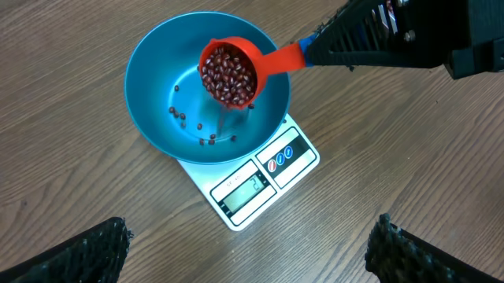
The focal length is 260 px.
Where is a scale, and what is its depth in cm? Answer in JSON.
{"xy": [244, 184], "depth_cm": 32.1}
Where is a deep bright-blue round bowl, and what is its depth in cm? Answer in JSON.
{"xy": [163, 60], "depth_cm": 29.3}
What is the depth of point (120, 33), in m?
0.37
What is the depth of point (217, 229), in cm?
32.3
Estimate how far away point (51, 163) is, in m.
0.32
